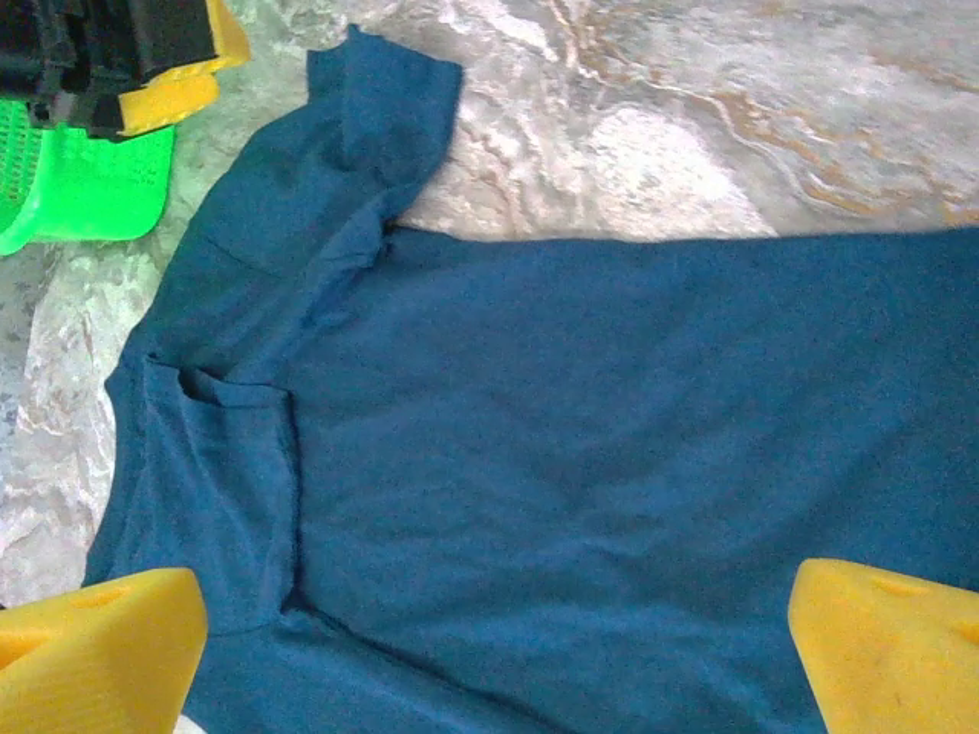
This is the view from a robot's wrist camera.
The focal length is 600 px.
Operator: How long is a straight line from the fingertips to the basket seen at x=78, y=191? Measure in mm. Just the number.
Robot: 438
